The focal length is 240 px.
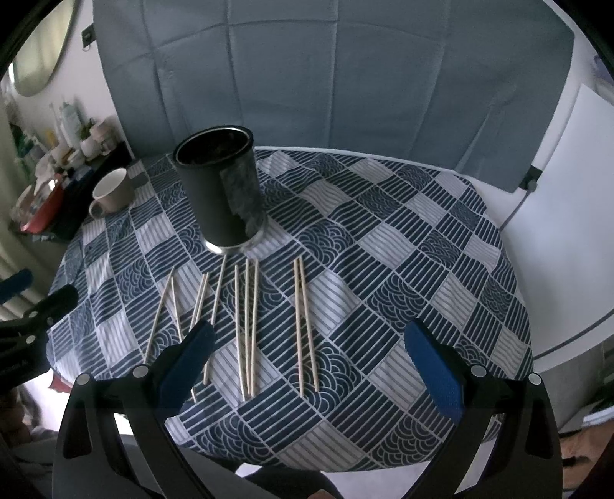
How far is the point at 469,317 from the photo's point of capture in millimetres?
304

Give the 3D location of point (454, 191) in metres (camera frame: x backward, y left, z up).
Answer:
(-0.478, -0.359, 0.155)

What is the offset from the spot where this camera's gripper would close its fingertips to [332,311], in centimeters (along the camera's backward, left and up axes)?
(-18.1, -3.3, -3.9)

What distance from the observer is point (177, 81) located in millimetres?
368

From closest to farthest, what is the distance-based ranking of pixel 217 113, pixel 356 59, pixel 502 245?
1. pixel 356 59
2. pixel 502 245
3. pixel 217 113

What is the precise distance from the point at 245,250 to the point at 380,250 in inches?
8.57

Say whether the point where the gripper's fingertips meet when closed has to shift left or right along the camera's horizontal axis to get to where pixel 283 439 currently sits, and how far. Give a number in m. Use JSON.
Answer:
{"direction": "left", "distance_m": 0.028}

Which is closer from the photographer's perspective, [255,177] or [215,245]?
[255,177]

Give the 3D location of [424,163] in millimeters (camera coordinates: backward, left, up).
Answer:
(-512, -298, 231)

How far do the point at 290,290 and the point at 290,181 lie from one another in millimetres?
239

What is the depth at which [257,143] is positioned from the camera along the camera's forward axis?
0.521 m

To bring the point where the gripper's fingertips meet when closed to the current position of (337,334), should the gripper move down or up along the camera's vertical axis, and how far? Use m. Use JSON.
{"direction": "down", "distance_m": 0.065}

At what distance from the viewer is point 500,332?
28.4cm

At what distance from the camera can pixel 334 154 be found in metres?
0.516

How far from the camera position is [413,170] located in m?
0.497

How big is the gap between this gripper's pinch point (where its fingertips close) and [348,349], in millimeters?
181

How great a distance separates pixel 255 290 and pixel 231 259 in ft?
0.227

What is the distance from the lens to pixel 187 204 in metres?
0.421

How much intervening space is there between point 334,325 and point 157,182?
19.75 inches

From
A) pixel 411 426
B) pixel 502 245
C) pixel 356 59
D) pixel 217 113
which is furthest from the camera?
pixel 217 113

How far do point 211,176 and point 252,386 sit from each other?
252mm

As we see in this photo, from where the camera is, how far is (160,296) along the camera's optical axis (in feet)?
1.022

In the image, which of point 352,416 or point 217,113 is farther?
point 217,113

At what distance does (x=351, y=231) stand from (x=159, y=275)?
0.330 metres

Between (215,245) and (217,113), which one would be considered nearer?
(215,245)

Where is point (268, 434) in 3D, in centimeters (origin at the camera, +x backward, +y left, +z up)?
(-21.7, 4.5, -21.2)

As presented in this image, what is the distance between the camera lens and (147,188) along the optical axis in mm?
454
